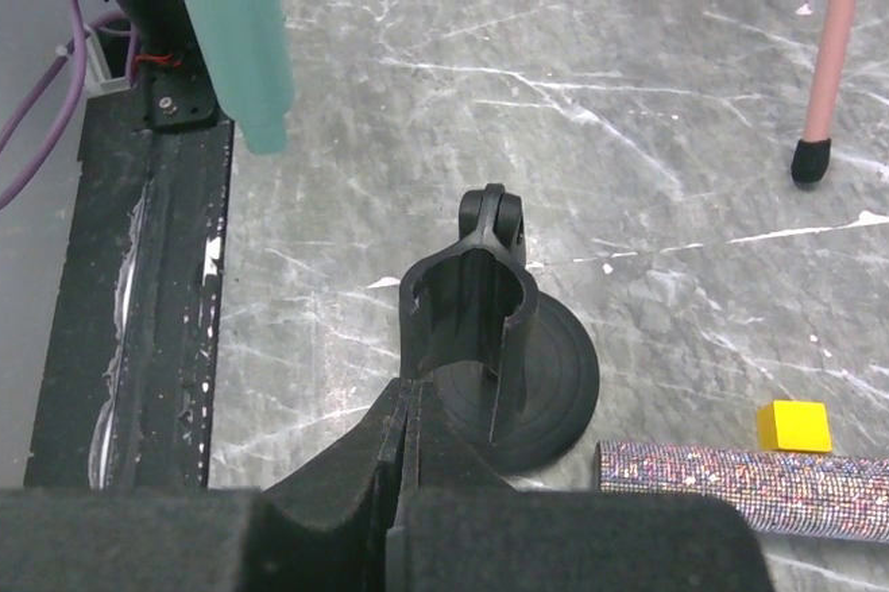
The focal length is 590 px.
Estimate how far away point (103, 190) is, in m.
0.441
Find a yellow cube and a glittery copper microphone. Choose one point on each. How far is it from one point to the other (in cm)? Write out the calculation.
Yellow cube: at (789, 421), depth ≈ 29.5 cm
Glittery copper microphone: at (816, 495), depth ≈ 26.8 cm
Offset in the image plane ≈ 3.0 cm
Depth offset = 29.5 − 26.8 = 2.7 cm
Total distance = √(offset in the image plane² + depth offset²) = √(3.0² + 2.7²) = 4.0 cm
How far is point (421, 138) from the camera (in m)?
0.426
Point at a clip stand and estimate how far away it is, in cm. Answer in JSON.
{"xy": [542, 390], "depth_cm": 33.1}
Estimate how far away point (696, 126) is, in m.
0.399
